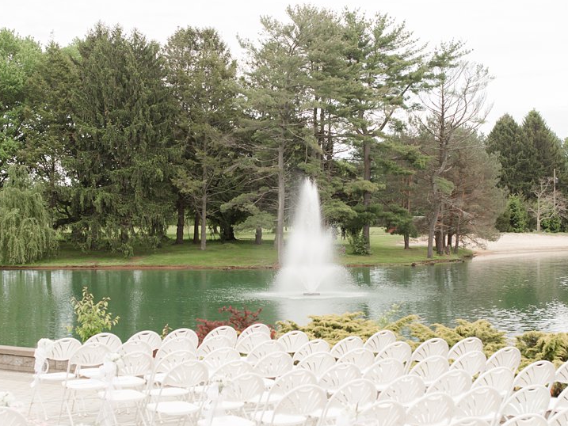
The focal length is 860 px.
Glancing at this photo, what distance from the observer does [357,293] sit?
27.2 meters

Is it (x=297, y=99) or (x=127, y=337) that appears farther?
(x=297, y=99)

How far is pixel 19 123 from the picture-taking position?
43737 millimetres

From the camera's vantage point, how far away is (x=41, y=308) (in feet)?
74.8

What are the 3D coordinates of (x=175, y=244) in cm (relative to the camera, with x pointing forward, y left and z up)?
(4646, 593, -171)

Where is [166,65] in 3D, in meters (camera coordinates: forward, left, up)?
(45.08, 6.17, 7.74)

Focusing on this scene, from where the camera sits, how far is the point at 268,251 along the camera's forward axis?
43.0 meters

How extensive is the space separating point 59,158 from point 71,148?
81 cm

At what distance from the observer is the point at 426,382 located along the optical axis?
6.26m

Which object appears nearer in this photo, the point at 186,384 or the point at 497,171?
the point at 186,384

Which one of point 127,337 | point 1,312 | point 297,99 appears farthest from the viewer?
point 297,99

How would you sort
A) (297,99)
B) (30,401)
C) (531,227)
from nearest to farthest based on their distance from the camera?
(30,401) → (297,99) → (531,227)

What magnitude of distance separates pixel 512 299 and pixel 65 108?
26.1 meters

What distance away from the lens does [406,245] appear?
157 feet

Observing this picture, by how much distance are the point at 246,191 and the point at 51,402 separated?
35188 mm

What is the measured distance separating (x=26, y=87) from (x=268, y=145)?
13.3m

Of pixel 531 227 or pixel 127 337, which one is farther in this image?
pixel 531 227

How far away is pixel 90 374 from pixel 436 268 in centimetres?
3200

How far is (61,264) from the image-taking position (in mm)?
38013

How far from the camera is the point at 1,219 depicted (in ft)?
121

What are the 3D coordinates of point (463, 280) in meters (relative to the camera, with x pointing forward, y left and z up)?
(32.76, -6.83, -2.60)

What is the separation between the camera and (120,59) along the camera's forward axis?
42713mm

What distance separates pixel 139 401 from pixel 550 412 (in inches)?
135
